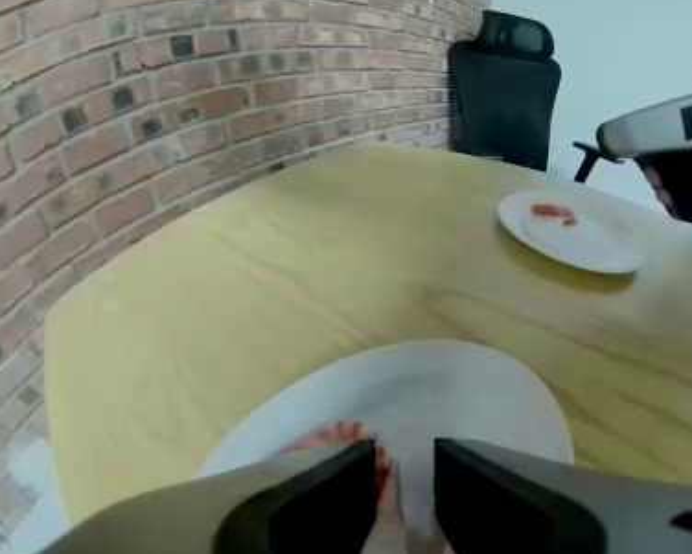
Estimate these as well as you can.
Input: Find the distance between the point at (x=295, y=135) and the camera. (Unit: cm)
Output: 64.9 centimetres
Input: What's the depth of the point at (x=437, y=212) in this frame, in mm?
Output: 276 millimetres
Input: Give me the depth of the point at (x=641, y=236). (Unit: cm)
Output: 20.1 centimetres
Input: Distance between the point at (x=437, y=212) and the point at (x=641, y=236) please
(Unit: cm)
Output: 23.9 centimetres
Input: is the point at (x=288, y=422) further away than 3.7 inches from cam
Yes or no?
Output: yes
